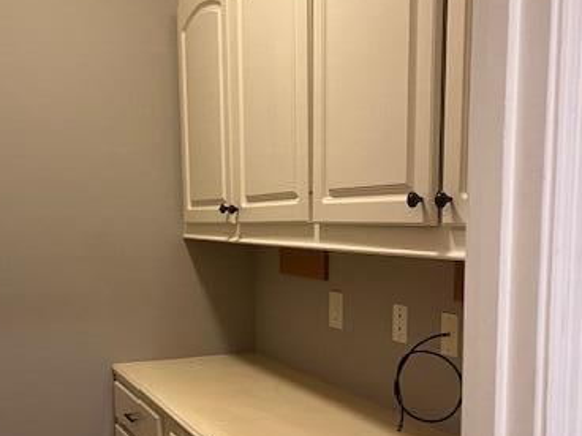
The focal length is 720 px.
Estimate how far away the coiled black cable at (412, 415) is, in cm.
191.7
